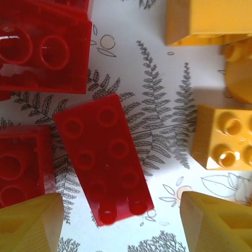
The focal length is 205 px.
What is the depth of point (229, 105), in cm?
11.7
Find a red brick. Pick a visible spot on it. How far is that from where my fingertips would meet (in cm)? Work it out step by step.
Where the fingertips would meet: at (122, 201), depth ≈ 9.4 cm
Red brick: at (103, 158), depth ≈ 9.8 cm
Ahead = object depth - fingertip depth = 9.8 - 9.4 = 0.4 cm
Right of the fingertips ≈ -0.9 cm
Down from the fingertips ≈ -1.9 cm
Total distance = √(ahead² + right² + down²) = √(0.4² + (-0.9)² + (-1.9)²) = 2.1 cm
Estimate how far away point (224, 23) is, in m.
0.077
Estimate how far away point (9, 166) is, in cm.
9.6
